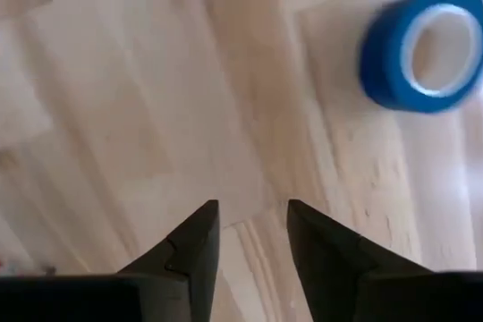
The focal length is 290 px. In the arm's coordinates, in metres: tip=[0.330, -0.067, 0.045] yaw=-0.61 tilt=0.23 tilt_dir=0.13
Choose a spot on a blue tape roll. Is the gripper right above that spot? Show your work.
Blue tape roll: at (388, 85)
Where the gripper would land: (231, 175)
Offset right in the picture ≈ 0.077 m
Offset up in the picture ≈ 0.049 m
Picture right, in the arm's axes = (cos(yaw), sin(yaw)) = (cos(-0.61), sin(-0.61)) = (0.820, -0.573)
Picture up, in the arm's axes = (-sin(yaw), cos(yaw)) = (0.573, 0.820)
Move = offset right · picture right + offset up · picture up = 0.077 · (0.820, -0.573) + 0.049 · (0.573, 0.820) = (0.091, -0.004) m
Target = tip + move = (0.330, -0.067) + (0.091, -0.004) = (0.421, -0.071) m
Length of the move = √(0.091² + (-0.004)²) = 0.091 m
Lined up (within 0.02 m)? 0.091 ≥ 0.02, so no
